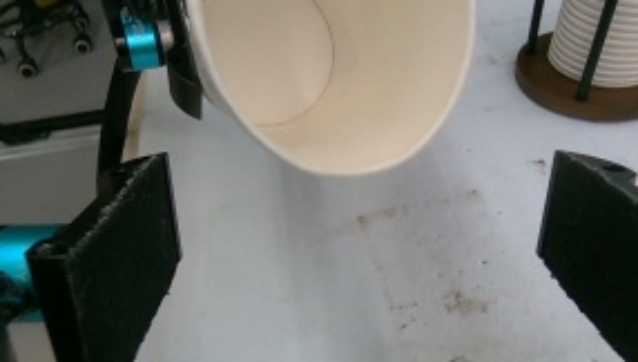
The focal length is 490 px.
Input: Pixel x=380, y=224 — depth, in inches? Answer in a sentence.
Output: From the viewpoint of this photo, pixel x=380, y=224 is 11.0 inches away.
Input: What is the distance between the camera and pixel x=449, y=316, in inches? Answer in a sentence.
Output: Measured from the camera, pixel x=449, y=316 is 9.1 inches away.
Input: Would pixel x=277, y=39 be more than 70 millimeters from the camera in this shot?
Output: yep
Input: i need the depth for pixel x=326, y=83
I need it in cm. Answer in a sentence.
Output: Along the camera's viewing axis, pixel x=326, y=83 is 17.9 centimeters out.
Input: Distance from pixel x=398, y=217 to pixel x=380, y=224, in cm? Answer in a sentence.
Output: Pixel x=380, y=224 and pixel x=398, y=217 sit about 1.1 centimeters from each other.
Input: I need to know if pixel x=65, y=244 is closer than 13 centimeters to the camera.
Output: yep
